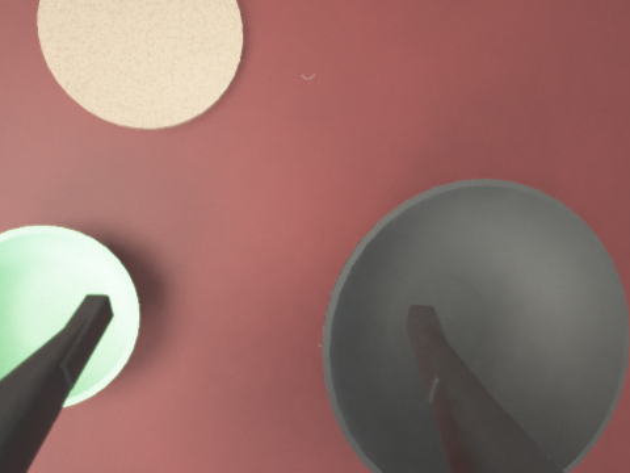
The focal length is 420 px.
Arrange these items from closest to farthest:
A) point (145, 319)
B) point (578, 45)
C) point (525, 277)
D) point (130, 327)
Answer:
point (130, 327)
point (145, 319)
point (525, 277)
point (578, 45)

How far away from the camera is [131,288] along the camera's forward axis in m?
0.184

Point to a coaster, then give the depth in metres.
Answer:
[142, 57], 0.205 metres

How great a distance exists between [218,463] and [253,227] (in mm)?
124

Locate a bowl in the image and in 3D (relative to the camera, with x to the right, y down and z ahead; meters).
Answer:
[33, 305], at (-0.135, 0.033, 0.196)

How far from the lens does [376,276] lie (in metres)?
0.225

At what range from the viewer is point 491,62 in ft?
0.810

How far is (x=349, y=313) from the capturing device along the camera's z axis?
0.216 metres

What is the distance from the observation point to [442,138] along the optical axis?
24.2 cm

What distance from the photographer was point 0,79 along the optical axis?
196mm

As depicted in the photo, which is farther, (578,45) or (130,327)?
(578,45)

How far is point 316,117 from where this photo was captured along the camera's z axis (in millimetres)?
227

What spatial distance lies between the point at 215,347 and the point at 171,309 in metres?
0.030

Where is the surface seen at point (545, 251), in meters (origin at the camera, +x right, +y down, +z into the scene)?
(0.119, 0.008, 0.226)

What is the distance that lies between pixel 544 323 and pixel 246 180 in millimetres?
178

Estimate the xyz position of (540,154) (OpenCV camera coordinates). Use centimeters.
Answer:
(13.0, -4.8, 25.4)

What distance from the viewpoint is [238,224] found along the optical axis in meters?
0.219

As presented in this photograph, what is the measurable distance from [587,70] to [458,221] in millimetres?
129
